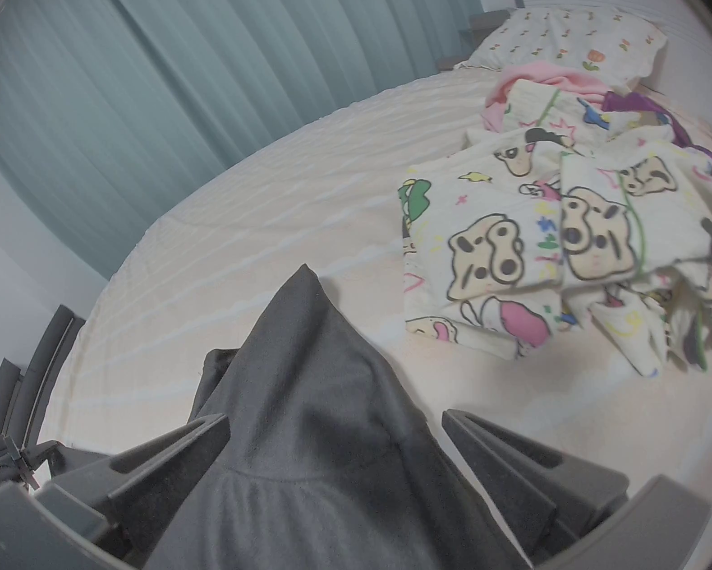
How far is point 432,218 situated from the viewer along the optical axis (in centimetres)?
14.7

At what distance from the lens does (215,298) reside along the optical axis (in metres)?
0.25

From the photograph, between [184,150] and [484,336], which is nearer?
[484,336]

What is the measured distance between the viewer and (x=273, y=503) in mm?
93

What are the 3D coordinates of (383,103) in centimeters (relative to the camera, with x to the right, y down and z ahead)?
(9.5, -54.2, 60.7)

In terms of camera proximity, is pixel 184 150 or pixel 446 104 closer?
pixel 446 104

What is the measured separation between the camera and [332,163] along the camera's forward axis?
1.261 feet

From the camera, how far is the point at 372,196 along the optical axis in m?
0.26

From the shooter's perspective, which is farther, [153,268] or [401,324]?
[153,268]

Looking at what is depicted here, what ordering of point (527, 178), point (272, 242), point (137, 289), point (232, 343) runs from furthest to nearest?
point (137, 289) → point (272, 242) → point (232, 343) → point (527, 178)

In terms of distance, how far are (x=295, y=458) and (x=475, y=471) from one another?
0.10 metres

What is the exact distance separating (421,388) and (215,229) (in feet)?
1.48

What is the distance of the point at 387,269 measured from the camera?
184 mm

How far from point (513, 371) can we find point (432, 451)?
0.06m

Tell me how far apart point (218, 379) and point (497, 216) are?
0.684 feet

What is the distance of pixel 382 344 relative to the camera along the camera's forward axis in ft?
0.48

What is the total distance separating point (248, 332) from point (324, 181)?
0.26m

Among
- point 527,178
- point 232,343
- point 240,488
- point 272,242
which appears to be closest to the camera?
point 240,488

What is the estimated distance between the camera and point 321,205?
29.4 cm

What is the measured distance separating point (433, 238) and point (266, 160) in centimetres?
67.8

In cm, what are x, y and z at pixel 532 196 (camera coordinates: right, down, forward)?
(9.3, -4.7, 10.5)

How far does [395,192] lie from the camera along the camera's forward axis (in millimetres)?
251

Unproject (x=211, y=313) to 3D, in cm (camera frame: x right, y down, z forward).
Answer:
(-16.1, 3.1, 23.0)
